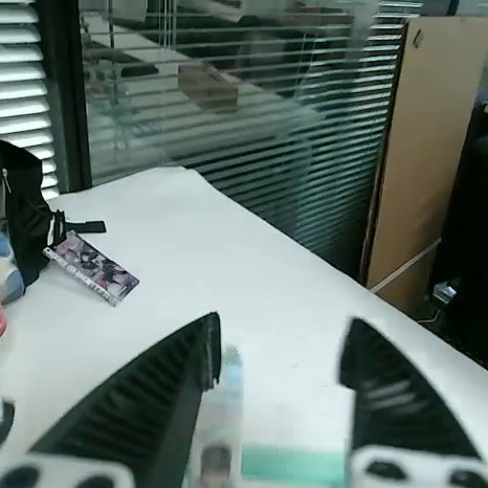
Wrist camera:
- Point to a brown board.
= [428, 158]
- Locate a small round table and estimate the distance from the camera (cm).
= small round table not visible
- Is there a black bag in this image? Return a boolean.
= true
